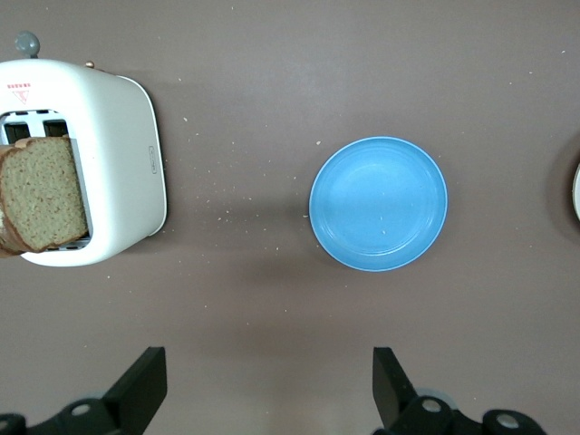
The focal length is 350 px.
For a two-finger grasp, how wide is the blue plate located at (379, 192)? In millimeters, please. Return JSON. -> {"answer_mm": 198}
The blue plate located at (379, 192) or the bread slice located at (41, 199), farther from camera? Return JSON. -> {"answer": "blue plate"}
How far away from the viewer does the white toaster located at (49, 97) sit? In millimeters, please. Return JSON. -> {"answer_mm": 349}
